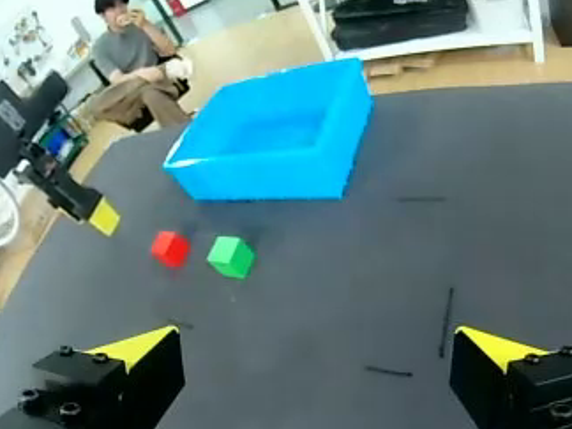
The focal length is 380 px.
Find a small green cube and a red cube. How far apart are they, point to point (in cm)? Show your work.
Small green cube: pixel (230, 253), depth ≈ 35.4 cm
Red cube: pixel (170, 248), depth ≈ 40.5 cm
Difference across the image ≈ 8.8 cm
Depth difference = 40.5 - 35.4 = 5.1 cm
Straight-line distance = √(difference across the image² + depth difference²) = √(8.8² + 5.1²) = 10.2 cm
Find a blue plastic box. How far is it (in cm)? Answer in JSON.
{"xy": [276, 136], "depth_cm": 50.5}
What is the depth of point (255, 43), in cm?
300.4
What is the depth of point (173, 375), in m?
0.10
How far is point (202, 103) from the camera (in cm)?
253.7
